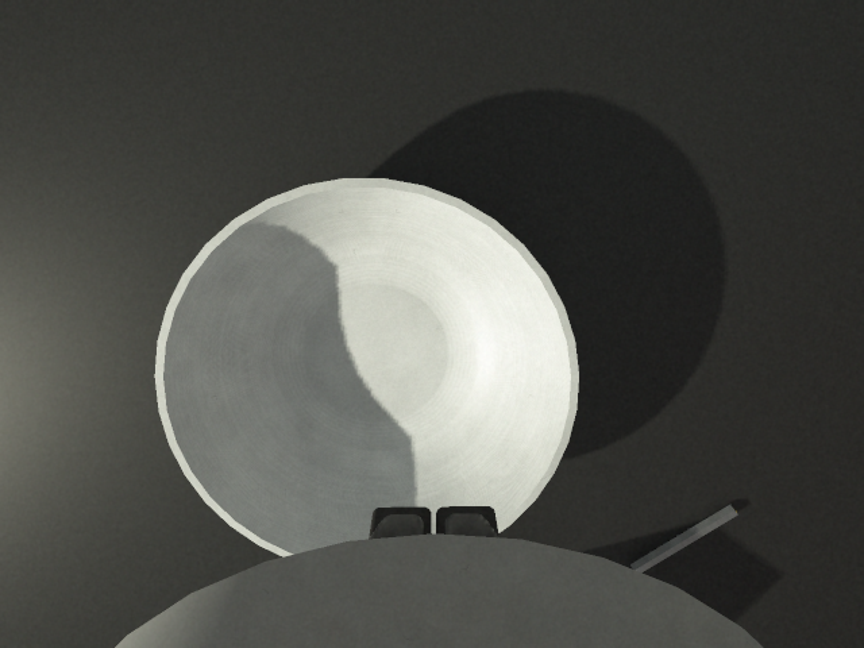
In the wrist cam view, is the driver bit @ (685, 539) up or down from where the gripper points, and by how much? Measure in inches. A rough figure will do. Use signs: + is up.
-5
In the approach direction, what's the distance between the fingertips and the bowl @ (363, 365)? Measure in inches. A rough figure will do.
7
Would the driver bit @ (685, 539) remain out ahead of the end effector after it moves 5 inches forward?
yep
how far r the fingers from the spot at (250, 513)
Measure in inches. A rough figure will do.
7
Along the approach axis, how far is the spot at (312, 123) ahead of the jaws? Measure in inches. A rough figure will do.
7
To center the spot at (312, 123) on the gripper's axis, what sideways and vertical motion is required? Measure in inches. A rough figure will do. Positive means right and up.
-2, +3
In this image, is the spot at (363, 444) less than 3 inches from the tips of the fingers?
nope
